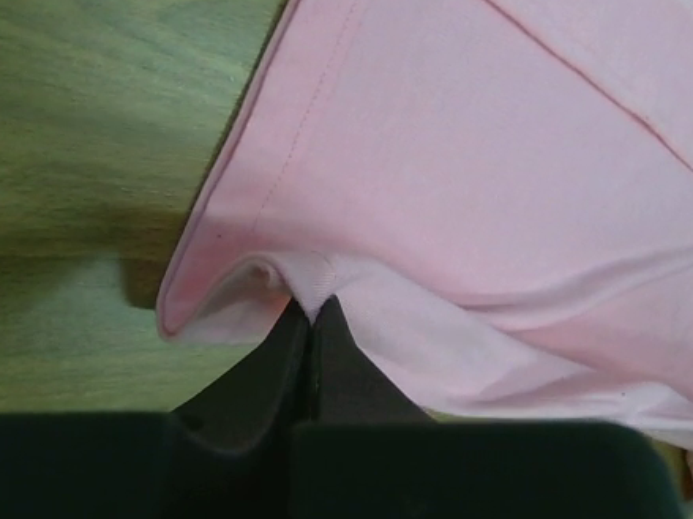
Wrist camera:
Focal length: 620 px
[INFO] point x=619, y=268/point x=267, y=321 farther from lens: point x=619, y=268
[INFO] point x=498, y=281 camera distance: 27 centimetres
[INFO] measured depth of point x=182, y=398: 19 centimetres
[INFO] distant one of point x=614, y=287, point x=427, y=212: point x=614, y=287
[INFO] depth of point x=234, y=328: 19 centimetres
[INFO] real distance point x=498, y=281 to point x=614, y=287: 9 centimetres
